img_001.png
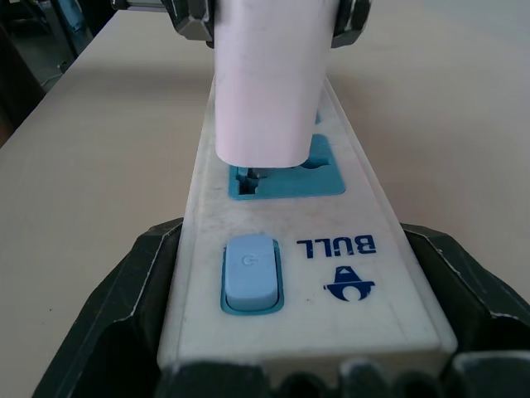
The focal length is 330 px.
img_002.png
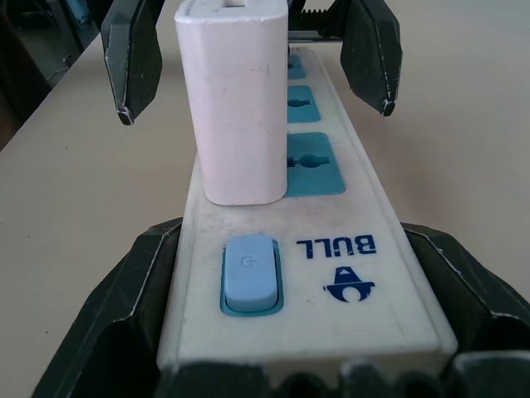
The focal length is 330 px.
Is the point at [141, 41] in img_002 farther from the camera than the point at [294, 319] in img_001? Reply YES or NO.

YES

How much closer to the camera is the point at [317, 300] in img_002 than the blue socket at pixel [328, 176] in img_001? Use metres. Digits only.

0.029

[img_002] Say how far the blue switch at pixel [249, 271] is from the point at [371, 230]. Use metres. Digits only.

0.032

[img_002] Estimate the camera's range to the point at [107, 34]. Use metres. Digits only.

0.093

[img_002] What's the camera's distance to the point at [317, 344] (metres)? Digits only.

0.061

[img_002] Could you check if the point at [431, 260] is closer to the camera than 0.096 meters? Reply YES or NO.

YES

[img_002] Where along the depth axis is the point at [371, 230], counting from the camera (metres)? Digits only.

0.079

